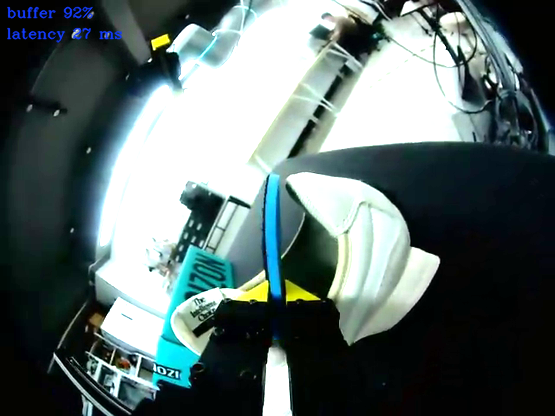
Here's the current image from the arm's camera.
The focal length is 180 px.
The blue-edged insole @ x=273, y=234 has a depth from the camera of 0.10 m.
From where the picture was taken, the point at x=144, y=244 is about 2.63 m away.
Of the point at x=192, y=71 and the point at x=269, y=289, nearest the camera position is the point at x=269, y=289.
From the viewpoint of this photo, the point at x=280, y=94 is 2.71 m away.
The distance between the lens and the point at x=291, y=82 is 2.71 m.
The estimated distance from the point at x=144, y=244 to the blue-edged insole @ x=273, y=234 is 3.54 m.
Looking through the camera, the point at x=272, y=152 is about 2.94 m away.
